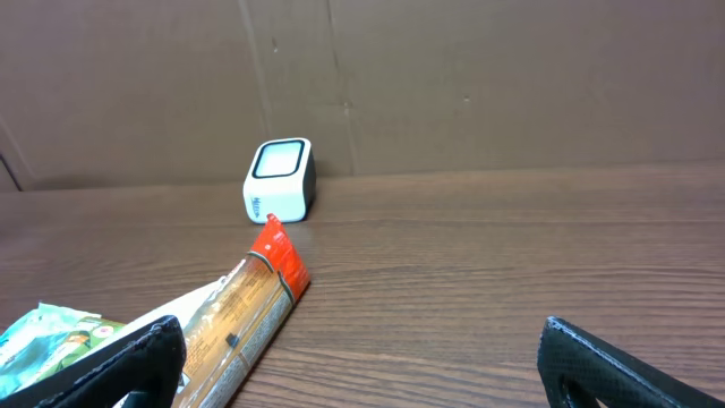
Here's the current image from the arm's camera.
Question: If the green packet at (94, 329) tows the long packet at (238, 319) behind it, which way is the pair heading in the image, left or right?
Answer: Left.

Question: If you swept your gaze across the photo from one side edge to the other, which edge, right or left, should you start from to reach the long packet at (238, 319) as late as possible?
Answer: Right.

Question: Would turning the camera left reduce the error in centring the green packet at (94, 329)?
Answer: Yes.

